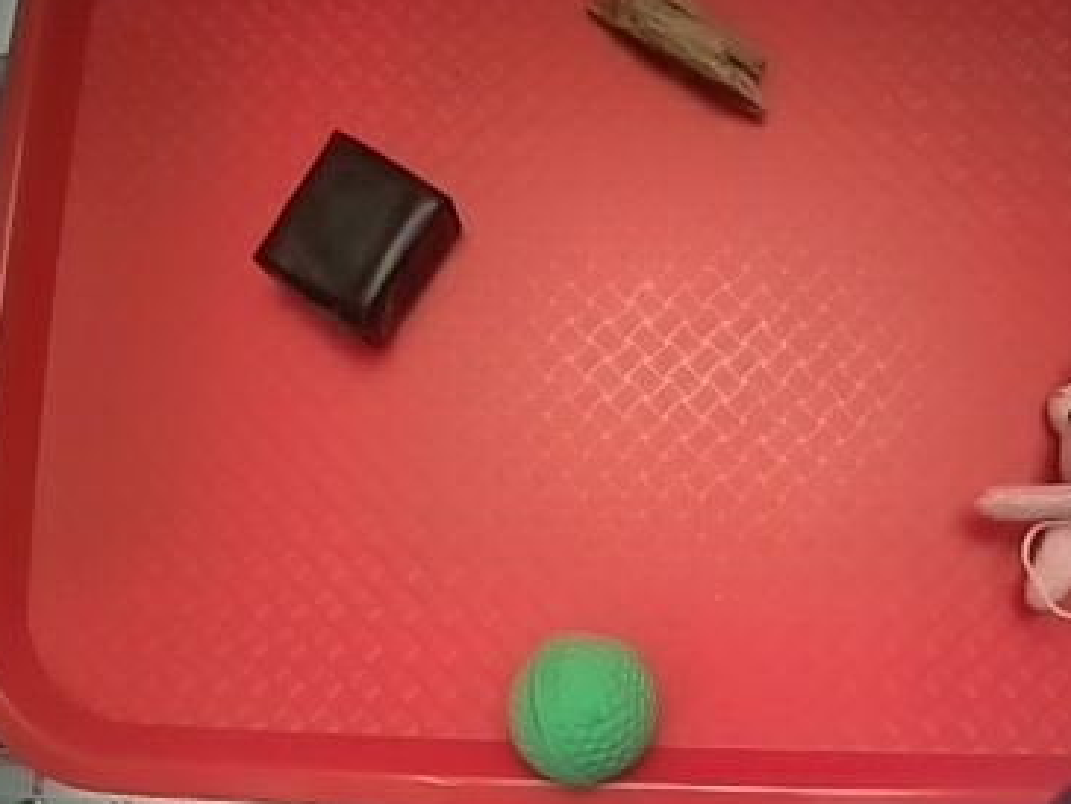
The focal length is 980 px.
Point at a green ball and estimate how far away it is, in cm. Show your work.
Location: (584, 708)
Edges: (582, 637), (582, 784)
Apparent span = 784 - 637 = 147 px
Physical span: about 4.0 cm
Distance from the camera = focal length * physical span / apparent span = 980 * 4.0 / 147 = 26.7 cm
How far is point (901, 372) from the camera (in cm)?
30.0
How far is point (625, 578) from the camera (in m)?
0.295
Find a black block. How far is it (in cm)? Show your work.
Location: (360, 237)
Edges: (316, 306), (407, 168)
Apparent span = sqrt((407 - 316)^2 + (306 - 168)^2) = 165 px
Physical span: about 4.9 cm
Distance from the camera = focal length * physical span / apparent span = 980 * 4.9 / 165 = 29.1 cm
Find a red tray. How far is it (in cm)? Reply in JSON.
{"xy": [698, 366], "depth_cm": 30.1}
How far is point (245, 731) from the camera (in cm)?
29.3
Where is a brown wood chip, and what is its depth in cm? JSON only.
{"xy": [675, 42], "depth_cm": 30.1}
